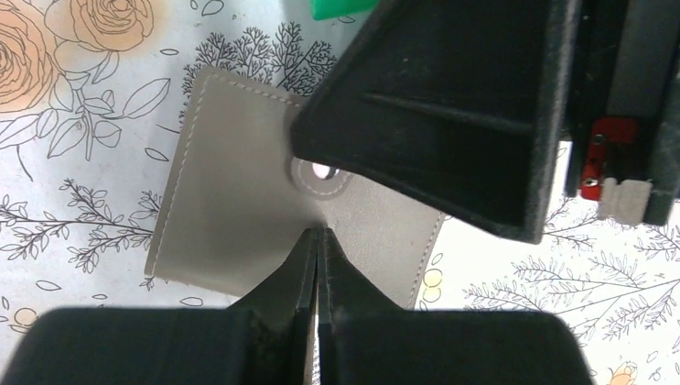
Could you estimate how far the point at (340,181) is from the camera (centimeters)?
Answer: Approximately 14.5cm.
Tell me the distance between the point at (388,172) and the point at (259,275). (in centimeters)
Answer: Approximately 7.1cm.
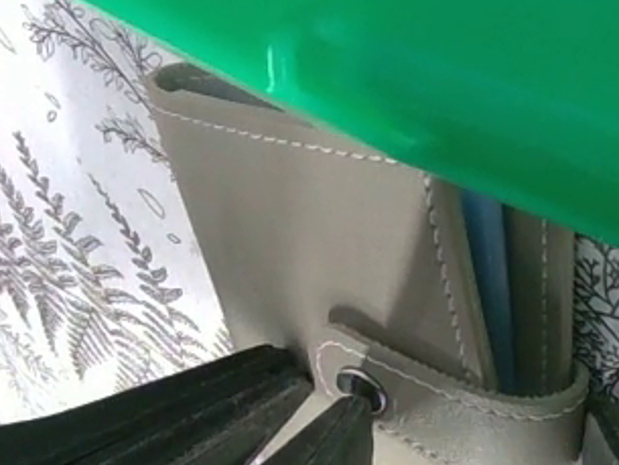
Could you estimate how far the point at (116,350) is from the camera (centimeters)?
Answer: Approximately 26.6cm.
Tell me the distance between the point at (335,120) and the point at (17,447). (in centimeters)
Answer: Approximately 9.4cm.
